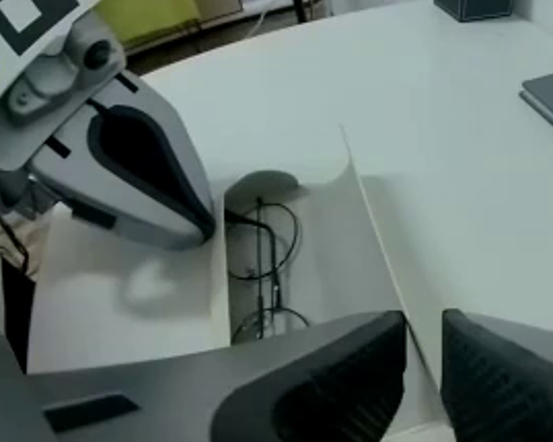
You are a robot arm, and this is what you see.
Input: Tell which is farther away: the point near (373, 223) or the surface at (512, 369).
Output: The point near (373, 223).
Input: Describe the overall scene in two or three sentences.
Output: A white, open case or box with thin wire-framed glasses inside sits on a white table. A grey and black robot gripper is at the left, and the dark fingers of another gripper reach in from the bottom. Dark objects lie at the far right of the table, and something yellow-green is in the background.
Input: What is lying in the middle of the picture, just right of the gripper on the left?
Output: Thin, dark wire-framed glasses
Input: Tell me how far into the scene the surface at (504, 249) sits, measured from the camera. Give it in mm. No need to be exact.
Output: 156 millimetres.
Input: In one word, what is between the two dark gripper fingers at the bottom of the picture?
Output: Flap
